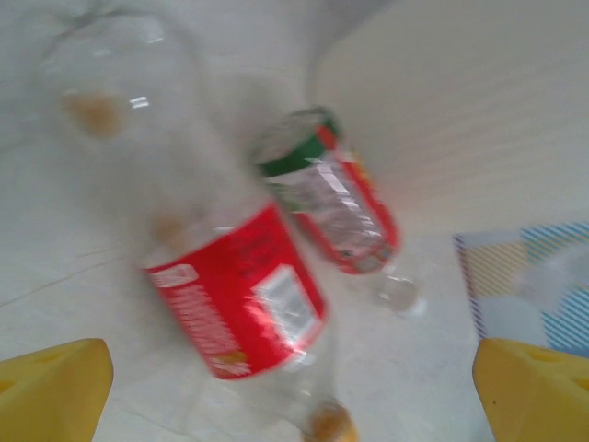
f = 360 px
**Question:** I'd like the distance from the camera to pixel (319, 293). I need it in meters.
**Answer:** Approx. 0.181 meters.

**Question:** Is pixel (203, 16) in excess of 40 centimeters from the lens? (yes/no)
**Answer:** No.

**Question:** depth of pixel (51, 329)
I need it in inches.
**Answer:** Approx. 6.0 inches.

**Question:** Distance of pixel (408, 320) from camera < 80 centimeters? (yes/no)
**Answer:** Yes.

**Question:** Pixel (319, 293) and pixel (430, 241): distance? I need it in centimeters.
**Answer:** Approx. 34.2 centimeters.

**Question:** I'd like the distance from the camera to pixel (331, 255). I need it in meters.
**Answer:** Approx. 0.272 meters.

